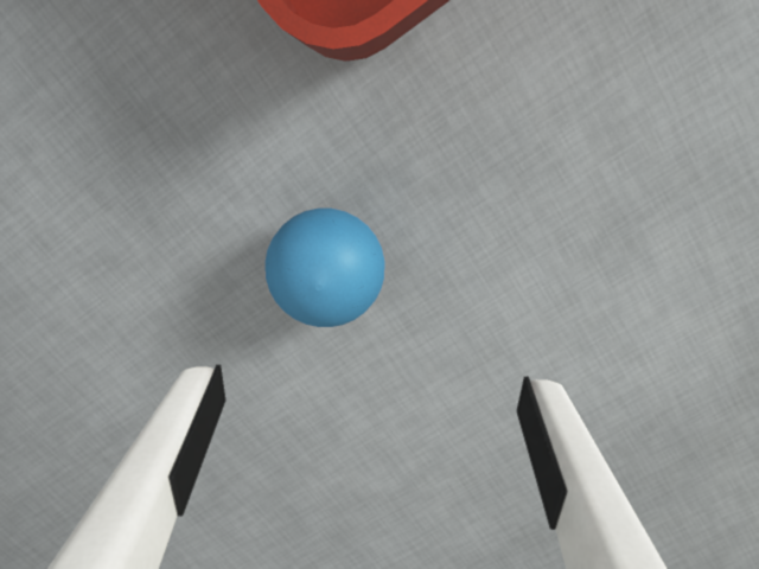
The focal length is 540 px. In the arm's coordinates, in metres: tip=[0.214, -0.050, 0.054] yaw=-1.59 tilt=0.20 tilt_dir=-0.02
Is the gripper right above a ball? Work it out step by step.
Ball: at (324, 267)
Where the gripper would land: (376, 277)
Offset right in the picture ≈ -0.016 m
Offset up in the picture ≈ 0.005 m
Picture right, in the arm's axes = (cos(yaw), sin(yaw)) = (cos(-1.59), sin(-1.59)) = (-0.019, -1.000)
Picture up, in the arm's axes = (-sin(yaw), cos(yaw)) = (1.000, -0.019)
Move = offset right × picture right + offset up × picture up = -0.016 × (-0.019, -1.000) + 0.005 × (1.000, -0.019) = (0.005, 0.016) m
Target = tip + move = (0.214, -0.050) + (0.005, 0.016) = (0.219, -0.034) m
Length of the move = √(0.005² + 0.016²) = 0.017 m
Lined up (within 0.02 m)? 0.017 < 0.02, so yes
